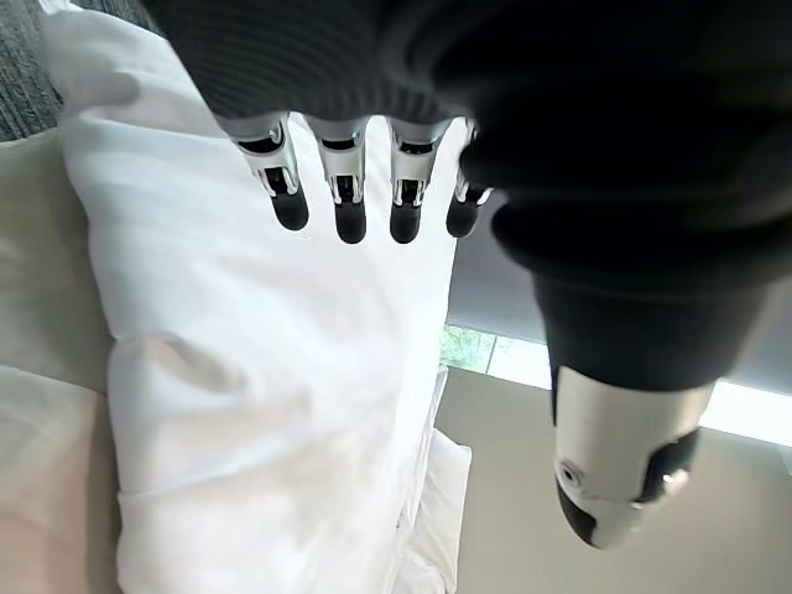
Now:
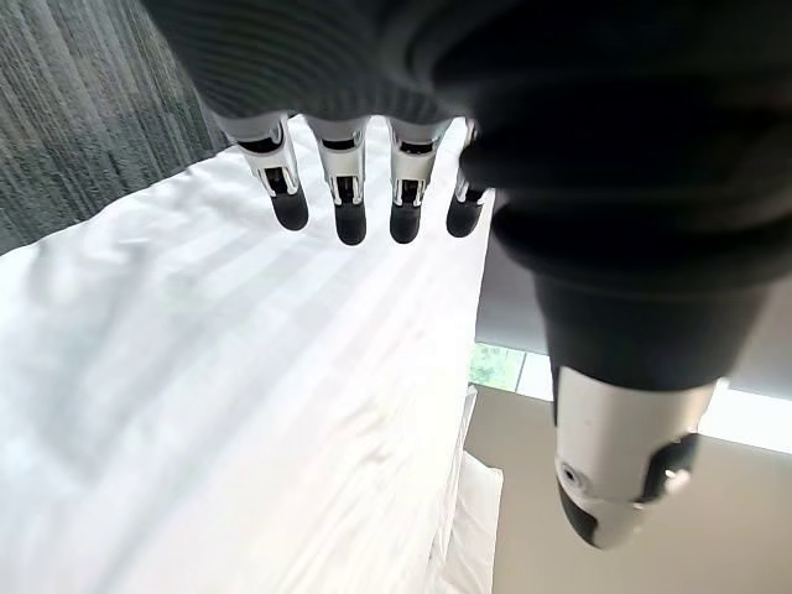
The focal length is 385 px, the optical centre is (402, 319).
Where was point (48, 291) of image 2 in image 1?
out of view
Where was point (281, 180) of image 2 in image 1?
on the gripper
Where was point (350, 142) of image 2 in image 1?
on the gripper
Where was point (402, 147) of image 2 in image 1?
on the gripper
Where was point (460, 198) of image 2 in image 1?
on the gripper
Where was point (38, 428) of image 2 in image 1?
out of view
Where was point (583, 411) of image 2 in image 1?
on the gripper
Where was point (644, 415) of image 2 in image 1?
on the gripper
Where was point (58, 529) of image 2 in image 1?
out of view
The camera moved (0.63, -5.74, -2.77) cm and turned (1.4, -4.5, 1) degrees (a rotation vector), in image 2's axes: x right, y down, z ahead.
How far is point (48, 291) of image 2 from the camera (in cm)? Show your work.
In image 1: out of view, so can't triangulate
Depth ≈ 23.3 cm
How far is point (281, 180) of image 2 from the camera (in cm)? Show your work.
In image 1: it moves with the camera, so can't triangulate
Depth ≈ 14.8 cm
